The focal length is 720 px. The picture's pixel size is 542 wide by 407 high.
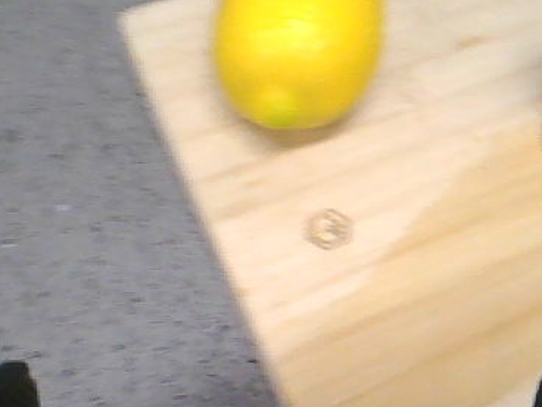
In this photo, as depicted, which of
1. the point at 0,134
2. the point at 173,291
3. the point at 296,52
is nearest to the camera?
the point at 296,52

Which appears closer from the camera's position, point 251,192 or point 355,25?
point 355,25

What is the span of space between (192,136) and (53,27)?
101mm

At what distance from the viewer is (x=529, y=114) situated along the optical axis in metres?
0.305

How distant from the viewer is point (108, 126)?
0.310m

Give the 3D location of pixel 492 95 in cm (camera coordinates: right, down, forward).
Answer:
(9.5, -4.6, 30.9)

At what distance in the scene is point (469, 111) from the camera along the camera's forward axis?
0.304m

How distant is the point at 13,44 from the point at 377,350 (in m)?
0.212

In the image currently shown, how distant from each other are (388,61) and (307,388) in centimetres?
15.1

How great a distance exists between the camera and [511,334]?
250 millimetres

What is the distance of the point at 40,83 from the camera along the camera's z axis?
32.0cm

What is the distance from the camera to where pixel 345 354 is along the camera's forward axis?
0.243 m

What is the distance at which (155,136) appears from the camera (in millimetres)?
309

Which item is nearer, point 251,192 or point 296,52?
point 296,52

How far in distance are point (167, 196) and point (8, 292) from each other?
6.9 centimetres

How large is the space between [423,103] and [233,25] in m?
0.093

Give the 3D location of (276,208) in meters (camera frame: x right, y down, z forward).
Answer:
(0.002, 0.002, 0.272)

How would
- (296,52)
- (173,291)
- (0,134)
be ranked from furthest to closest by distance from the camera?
(0,134) → (173,291) → (296,52)

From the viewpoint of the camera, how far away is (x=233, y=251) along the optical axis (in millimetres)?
261

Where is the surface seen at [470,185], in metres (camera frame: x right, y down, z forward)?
(0.078, -0.007, 0.283)

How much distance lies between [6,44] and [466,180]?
0.210 meters

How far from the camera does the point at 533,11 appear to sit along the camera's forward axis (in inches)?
13.35
